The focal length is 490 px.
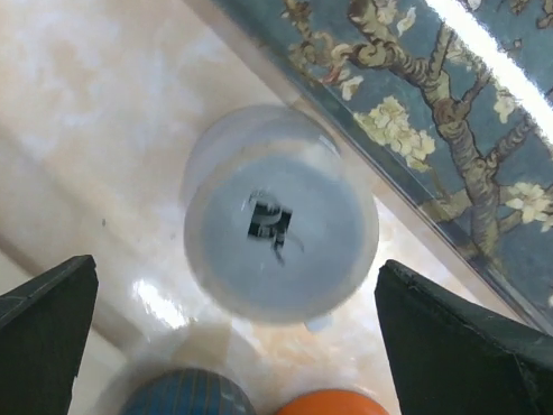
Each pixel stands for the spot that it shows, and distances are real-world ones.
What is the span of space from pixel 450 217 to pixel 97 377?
7.95 inches

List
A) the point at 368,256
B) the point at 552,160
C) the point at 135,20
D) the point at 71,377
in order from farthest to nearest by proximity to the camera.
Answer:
the point at 552,160
the point at 135,20
the point at 368,256
the point at 71,377

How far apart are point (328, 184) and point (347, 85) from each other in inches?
3.92

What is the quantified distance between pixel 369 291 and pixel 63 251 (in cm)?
17.0

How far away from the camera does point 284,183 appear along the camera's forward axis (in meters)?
0.166

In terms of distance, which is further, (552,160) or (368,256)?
(552,160)

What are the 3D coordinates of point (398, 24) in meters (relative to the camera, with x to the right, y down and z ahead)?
(0.058, -0.089, 0.240)

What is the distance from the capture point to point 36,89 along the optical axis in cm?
23.7

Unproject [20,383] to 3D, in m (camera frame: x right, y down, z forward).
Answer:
(-0.052, 0.036, 0.094)

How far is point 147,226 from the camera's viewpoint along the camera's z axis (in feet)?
0.841

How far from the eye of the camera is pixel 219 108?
0.247 metres

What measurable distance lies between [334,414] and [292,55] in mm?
190

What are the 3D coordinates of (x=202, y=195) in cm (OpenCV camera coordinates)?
(-2.5, -0.4, 16.2)

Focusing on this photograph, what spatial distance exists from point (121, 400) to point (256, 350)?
3.36 inches

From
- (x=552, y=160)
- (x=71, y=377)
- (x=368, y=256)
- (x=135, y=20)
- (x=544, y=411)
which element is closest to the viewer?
(x=544, y=411)

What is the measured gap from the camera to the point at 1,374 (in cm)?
8.6

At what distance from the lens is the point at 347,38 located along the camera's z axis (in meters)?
0.240

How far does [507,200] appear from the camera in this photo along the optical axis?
0.864 feet

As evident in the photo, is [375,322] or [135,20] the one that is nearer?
[135,20]

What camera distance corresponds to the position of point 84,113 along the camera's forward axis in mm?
242

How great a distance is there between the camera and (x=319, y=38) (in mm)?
240

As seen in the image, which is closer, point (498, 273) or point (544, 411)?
point (544, 411)
